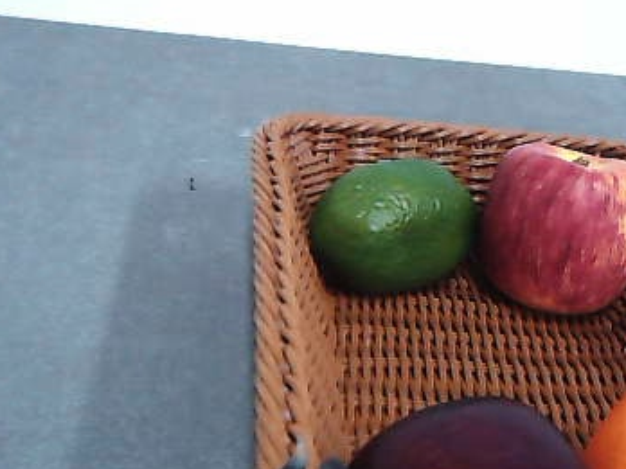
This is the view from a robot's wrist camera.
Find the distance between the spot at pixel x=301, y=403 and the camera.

8.5 in.

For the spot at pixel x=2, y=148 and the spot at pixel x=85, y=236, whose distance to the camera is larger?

The spot at pixel x=2, y=148.

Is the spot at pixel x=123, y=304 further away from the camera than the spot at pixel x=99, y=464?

Yes.

